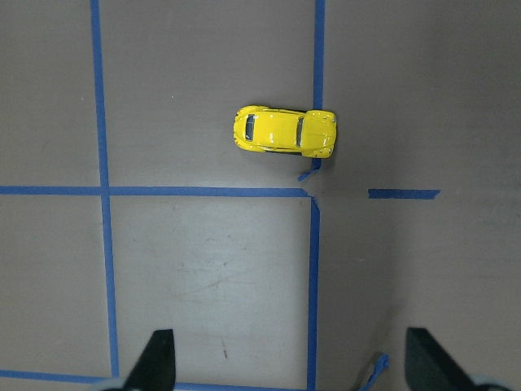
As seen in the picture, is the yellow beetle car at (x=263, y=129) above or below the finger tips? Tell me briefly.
The yellow beetle car at (x=263, y=129) appears above the finger tips in the picture.

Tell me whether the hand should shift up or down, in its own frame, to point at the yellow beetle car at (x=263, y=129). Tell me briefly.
Shift up.

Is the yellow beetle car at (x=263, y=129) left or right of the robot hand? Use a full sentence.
With respect to the fingers, the yellow beetle car at (x=263, y=129) is located on the left.

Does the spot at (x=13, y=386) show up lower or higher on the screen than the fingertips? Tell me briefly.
In the picture, the spot at (x=13, y=386) appears lower than the fingertips.

